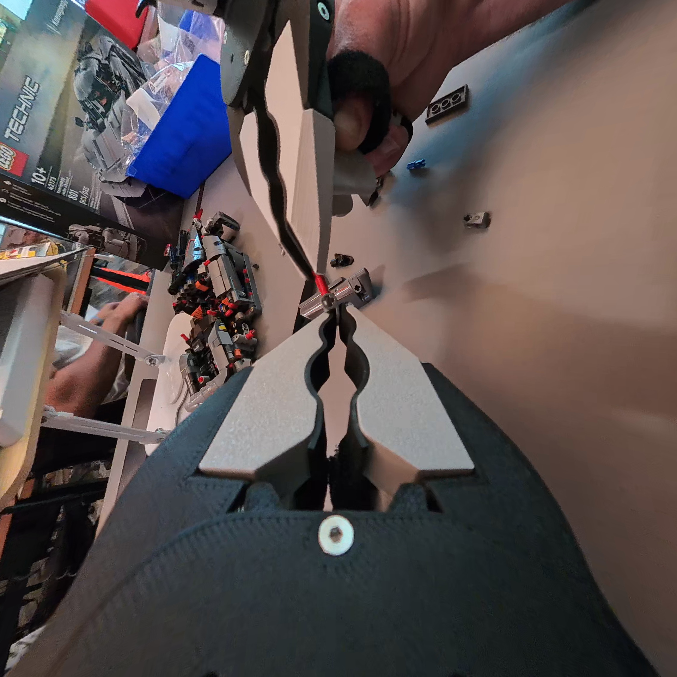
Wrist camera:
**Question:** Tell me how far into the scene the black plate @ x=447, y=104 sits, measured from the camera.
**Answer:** Around 8.7 in

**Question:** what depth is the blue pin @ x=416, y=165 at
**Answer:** Around 8.9 in

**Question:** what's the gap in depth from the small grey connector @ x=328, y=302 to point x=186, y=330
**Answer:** Around 12.2 in

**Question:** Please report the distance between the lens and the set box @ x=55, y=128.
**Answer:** Around 17.5 in

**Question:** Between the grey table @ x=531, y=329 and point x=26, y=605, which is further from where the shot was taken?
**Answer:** Point x=26, y=605

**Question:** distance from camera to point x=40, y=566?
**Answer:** Around 51.9 in

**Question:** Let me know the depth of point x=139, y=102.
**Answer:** Around 16.7 in

